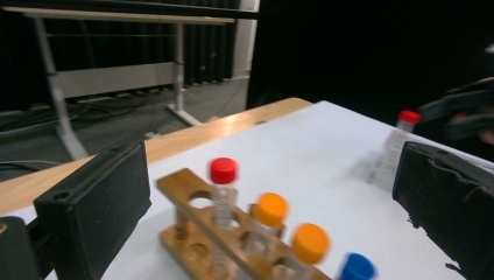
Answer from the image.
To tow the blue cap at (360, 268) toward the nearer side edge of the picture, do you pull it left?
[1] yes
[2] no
2
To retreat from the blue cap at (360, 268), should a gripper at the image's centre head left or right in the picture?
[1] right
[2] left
2
